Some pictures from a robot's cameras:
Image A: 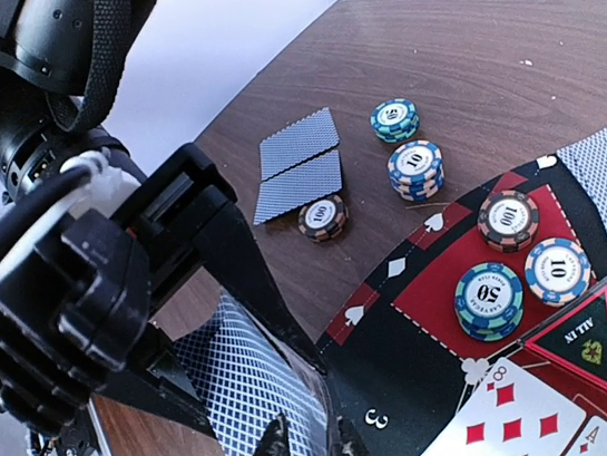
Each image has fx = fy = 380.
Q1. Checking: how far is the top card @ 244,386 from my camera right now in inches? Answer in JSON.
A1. {"result_in": 5.1}

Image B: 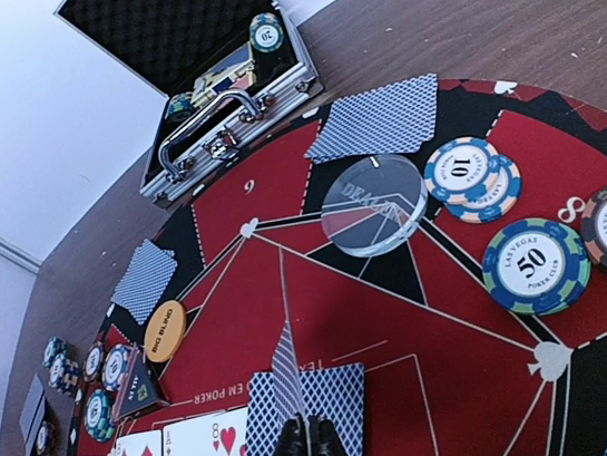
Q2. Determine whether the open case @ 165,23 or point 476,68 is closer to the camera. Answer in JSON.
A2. {"result": "point 476,68"}

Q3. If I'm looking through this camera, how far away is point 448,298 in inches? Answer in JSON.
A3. {"result_in": 5.9}

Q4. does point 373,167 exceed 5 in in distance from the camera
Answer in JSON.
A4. {"result": true}

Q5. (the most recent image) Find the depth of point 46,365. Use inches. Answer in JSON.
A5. {"result_in": 13.9}

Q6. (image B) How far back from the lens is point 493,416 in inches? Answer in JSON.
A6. {"result_in": 4.5}

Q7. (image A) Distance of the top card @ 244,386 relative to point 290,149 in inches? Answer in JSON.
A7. {"result_in": 11.1}

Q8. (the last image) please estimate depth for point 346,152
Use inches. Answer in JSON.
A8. {"result_in": 9.1}

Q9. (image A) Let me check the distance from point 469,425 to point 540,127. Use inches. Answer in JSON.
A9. {"result_in": 8.6}

